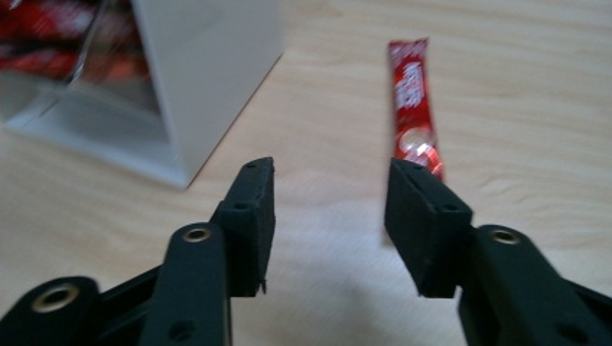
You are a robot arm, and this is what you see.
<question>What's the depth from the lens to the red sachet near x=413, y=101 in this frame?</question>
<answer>189 millimeters</answer>
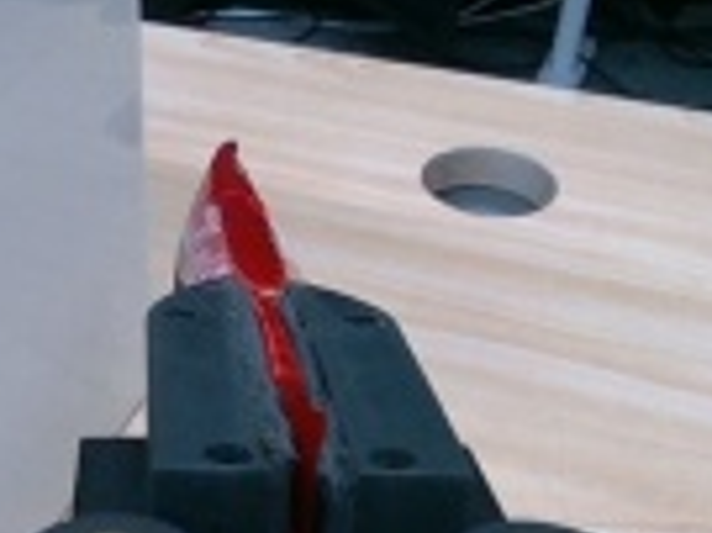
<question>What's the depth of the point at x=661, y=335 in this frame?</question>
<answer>378 millimeters</answer>
